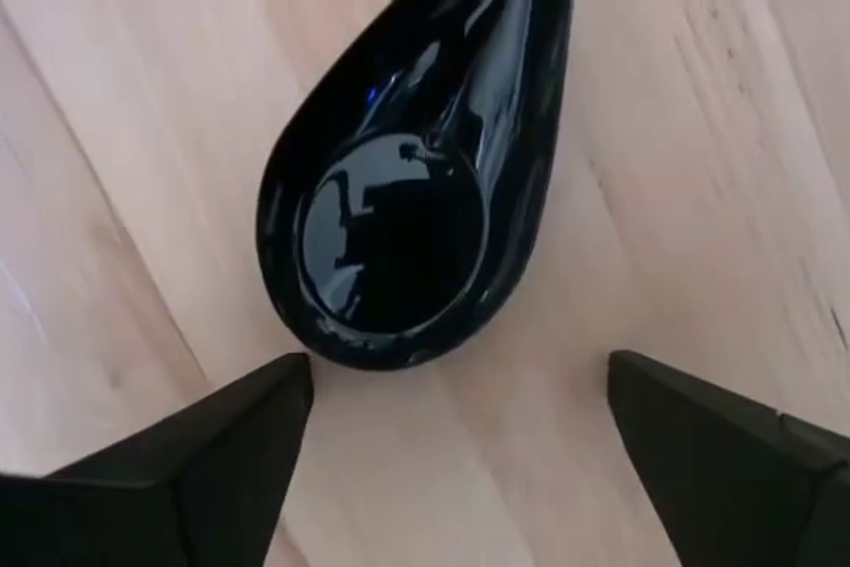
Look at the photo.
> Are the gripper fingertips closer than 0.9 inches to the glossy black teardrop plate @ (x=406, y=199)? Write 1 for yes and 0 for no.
0
